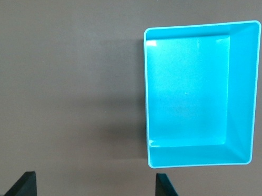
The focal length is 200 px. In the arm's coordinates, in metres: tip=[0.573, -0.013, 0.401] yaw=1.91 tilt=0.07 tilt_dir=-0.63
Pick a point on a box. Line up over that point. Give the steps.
Box: at (186, 93)
Going straight down, the gripper lands at: (114, 103)
Offset right in the image ≈ 0.194 m
Offset up in the image ≈ 0.028 m
Image right, in the arm's axes = (cos(yaw), sin(yaw)) = (cos(1.91), sin(1.91)) = (-0.333, 0.943)
Image up, in the arm's axes = (-sin(yaw), cos(yaw)) = (-0.943, -0.333)
Move = offset right × image right + offset up × image up = 0.194 × (-0.333, 0.943) + 0.028 × (-0.943, -0.333) = (-0.091, 0.174) m
Target = tip + move = (0.573, -0.013) + (-0.091, 0.174) = (0.482, 0.161) m
Distance to move = √((-0.091)² + 0.174²) = 0.196 m
Lined up before moving (within 0.02 m)? 0.196 ≥ 0.02, so no
